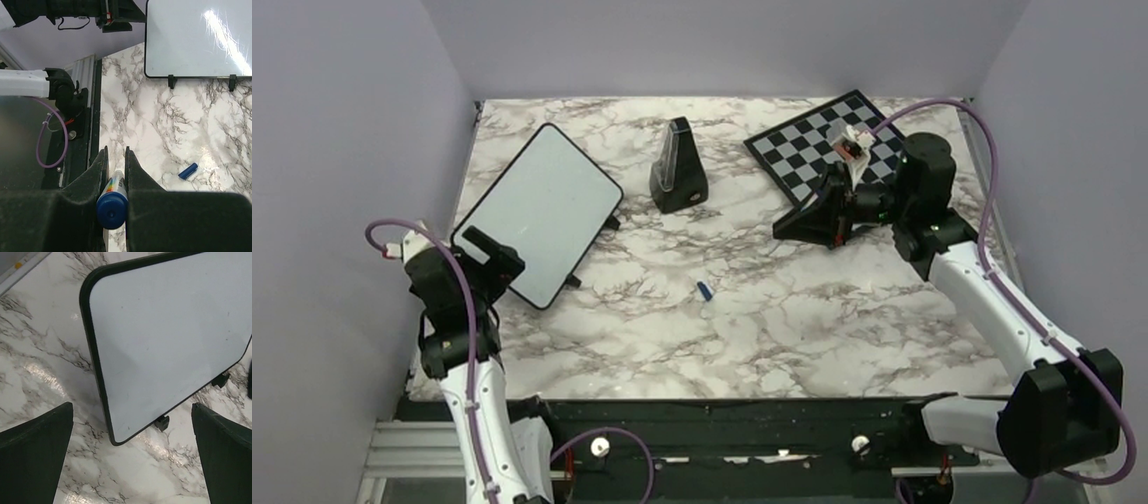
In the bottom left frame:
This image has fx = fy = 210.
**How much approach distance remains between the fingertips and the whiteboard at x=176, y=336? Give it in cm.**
9.2 centimeters

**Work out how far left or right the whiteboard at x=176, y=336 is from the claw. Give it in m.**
0.044 meters right

